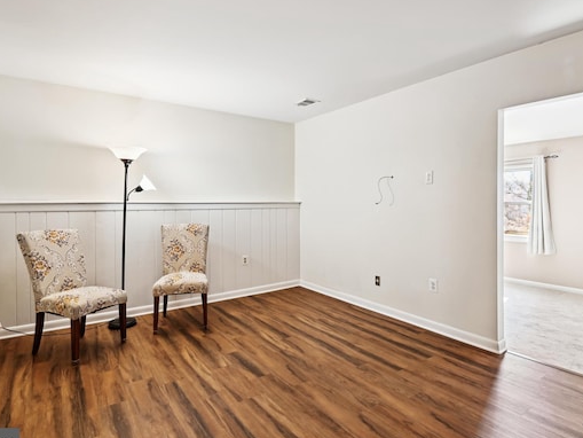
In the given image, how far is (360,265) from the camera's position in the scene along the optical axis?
406 cm

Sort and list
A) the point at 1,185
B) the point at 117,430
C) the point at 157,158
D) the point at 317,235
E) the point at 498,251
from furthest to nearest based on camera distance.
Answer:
the point at 317,235
the point at 157,158
the point at 1,185
the point at 498,251
the point at 117,430

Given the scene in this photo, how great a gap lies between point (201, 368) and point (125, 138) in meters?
2.58

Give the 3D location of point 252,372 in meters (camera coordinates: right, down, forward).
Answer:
(-0.28, 1.10, 2.54)

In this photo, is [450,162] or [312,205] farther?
[312,205]

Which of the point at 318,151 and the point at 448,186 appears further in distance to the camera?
the point at 318,151

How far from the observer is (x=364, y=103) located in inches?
154

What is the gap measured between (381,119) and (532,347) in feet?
8.40

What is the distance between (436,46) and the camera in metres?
2.50

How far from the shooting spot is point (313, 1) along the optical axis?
1.97 meters

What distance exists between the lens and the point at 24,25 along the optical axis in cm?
233

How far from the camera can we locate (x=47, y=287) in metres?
2.88

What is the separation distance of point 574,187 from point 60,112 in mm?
6623

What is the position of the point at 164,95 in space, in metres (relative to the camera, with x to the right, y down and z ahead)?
(-1.38, -1.35, 3.78)

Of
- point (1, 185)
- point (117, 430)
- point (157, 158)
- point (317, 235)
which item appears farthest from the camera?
point (317, 235)

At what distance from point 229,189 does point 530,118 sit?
3.80 meters

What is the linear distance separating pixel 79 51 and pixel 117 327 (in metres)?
2.44

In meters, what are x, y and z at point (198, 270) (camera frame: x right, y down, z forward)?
(-1.01, 0.55, 3.83)

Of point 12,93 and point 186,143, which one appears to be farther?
point 186,143

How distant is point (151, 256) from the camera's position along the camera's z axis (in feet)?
12.9

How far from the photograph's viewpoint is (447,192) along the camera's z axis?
309cm

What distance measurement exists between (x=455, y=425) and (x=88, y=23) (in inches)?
130

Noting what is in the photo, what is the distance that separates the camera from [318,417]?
1.98 metres
